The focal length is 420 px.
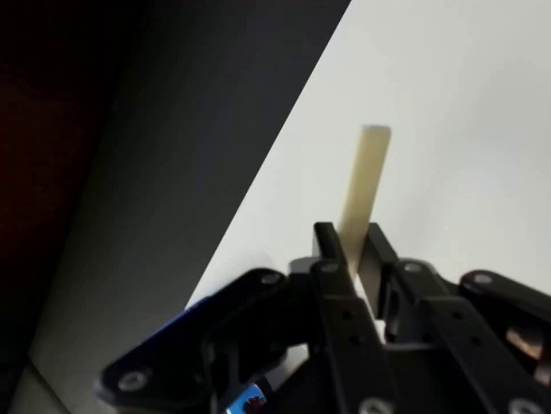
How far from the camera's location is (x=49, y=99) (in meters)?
0.732

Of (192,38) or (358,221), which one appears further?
(192,38)

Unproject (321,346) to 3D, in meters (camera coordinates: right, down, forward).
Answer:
(0.011, 0.032, 0.098)

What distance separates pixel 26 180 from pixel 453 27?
0.770m

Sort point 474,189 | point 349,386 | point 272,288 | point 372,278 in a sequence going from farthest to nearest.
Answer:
point 474,189 → point 372,278 → point 272,288 → point 349,386

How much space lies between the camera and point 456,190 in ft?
0.945

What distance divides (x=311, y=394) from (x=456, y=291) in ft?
0.210

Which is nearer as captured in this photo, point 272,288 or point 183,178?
point 272,288

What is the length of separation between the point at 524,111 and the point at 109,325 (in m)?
0.774

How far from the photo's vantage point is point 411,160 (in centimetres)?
30.1

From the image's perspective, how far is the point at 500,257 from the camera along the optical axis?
0.278 meters

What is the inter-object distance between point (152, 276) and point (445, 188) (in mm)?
563

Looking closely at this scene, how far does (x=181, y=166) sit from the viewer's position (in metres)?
0.677

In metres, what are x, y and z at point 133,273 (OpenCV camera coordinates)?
(-0.256, 0.121, 0.755)

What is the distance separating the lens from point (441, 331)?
0.305ft

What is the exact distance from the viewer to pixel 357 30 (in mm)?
314

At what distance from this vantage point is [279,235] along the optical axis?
1.200 ft

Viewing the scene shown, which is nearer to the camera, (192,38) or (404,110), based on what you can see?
(404,110)

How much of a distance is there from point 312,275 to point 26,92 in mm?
752

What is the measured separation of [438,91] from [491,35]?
44mm

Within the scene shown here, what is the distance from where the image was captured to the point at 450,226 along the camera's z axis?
0.292 meters

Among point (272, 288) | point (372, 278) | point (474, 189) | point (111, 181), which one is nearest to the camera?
point (272, 288)

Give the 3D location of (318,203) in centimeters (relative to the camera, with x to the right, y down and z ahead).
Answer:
(3.5, -0.3, 34.3)
